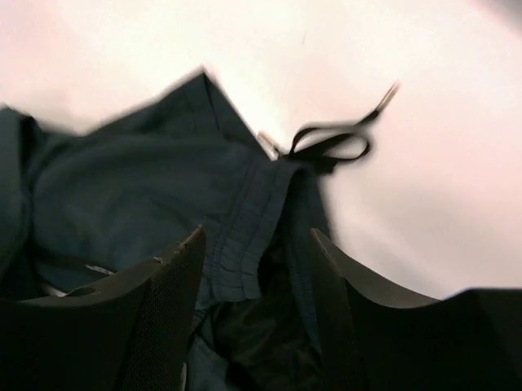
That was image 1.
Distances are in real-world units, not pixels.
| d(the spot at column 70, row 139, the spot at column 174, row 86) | 4.1 in |
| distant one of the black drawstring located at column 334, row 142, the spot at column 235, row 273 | The black drawstring located at column 334, row 142 |
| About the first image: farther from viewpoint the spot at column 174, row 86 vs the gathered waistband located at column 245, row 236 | The spot at column 174, row 86 |
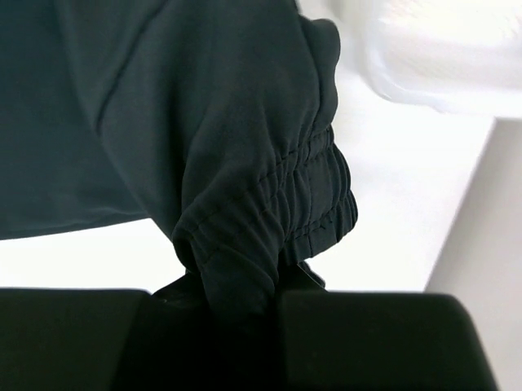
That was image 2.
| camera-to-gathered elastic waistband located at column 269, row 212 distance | 4.0 in |
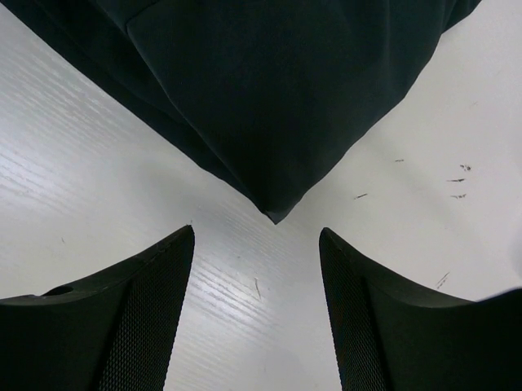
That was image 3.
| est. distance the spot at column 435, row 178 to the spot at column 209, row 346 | 8.2 in |
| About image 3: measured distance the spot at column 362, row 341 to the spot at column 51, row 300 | 3.0 in |
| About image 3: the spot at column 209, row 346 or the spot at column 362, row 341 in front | The spot at column 362, row 341 |
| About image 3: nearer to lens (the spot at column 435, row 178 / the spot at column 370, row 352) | The spot at column 370, row 352 |
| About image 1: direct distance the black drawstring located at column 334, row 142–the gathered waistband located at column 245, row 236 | 4.2 in |
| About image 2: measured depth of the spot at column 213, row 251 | 3.5 in |
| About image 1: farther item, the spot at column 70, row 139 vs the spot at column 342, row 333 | The spot at column 70, row 139 |
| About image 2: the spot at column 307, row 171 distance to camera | 5.0 in |
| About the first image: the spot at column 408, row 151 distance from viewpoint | 10.1 in |
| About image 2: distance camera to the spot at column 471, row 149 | 13.7 in |
